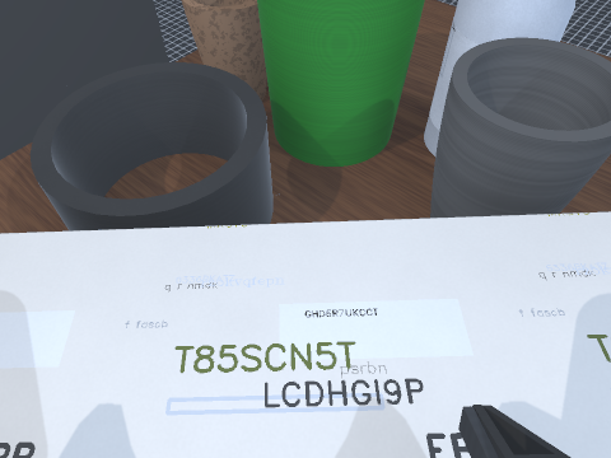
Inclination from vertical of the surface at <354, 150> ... 3 degrees
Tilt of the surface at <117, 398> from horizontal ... 0 degrees
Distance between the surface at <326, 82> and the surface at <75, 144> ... 4.3 inches
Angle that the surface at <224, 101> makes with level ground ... 90 degrees
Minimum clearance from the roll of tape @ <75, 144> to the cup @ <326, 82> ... 0.6 inches
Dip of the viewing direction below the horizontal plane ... 51 degrees
